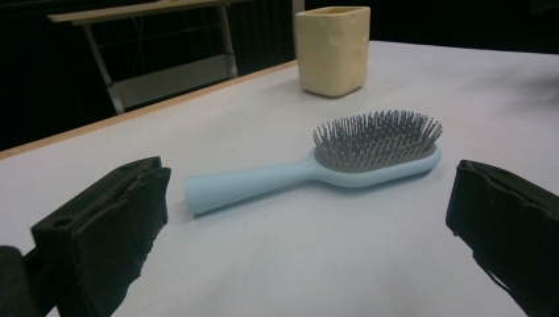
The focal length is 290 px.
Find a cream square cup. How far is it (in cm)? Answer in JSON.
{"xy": [332, 50], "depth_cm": 37.6}
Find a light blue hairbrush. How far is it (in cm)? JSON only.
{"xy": [342, 155], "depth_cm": 23.6}
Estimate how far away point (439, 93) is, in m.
0.398
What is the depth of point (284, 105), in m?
0.418
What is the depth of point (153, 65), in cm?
176.1
